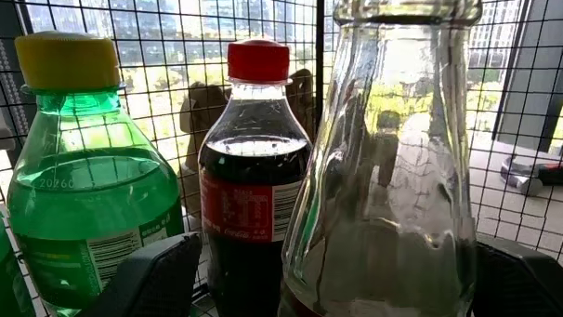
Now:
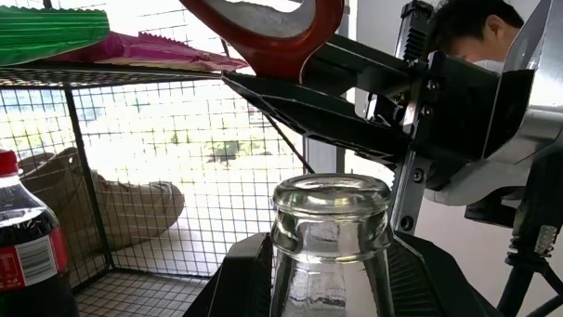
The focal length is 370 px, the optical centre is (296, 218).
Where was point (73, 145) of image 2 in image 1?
[310, 66]
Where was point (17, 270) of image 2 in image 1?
[268, 219]
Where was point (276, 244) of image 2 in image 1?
moved
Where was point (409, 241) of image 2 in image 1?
on the gripper
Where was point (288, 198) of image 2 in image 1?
moved
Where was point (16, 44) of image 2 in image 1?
out of view
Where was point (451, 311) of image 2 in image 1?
on the gripper
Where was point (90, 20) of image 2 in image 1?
out of view
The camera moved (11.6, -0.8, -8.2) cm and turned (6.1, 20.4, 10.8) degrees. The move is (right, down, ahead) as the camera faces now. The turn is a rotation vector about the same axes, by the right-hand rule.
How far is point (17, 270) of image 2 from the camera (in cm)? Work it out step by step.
Same point in image 1: (268, 219)
Lens distortion: too large to triangulate
Depth by eye ≈ 24.5 cm
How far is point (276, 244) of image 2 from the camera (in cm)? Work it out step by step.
Same point in image 1: it moved, so can't triangulate
Depth by eye ≈ 8.3 cm
